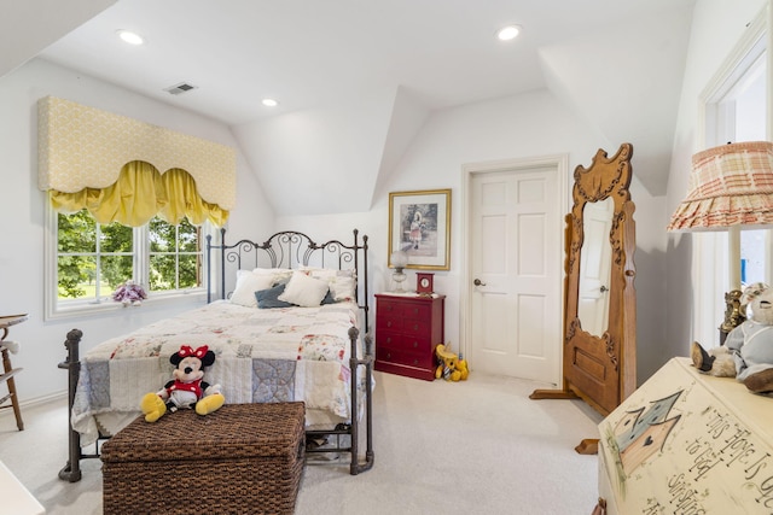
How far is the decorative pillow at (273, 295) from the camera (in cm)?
313.9
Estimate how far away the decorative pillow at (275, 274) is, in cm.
347.9
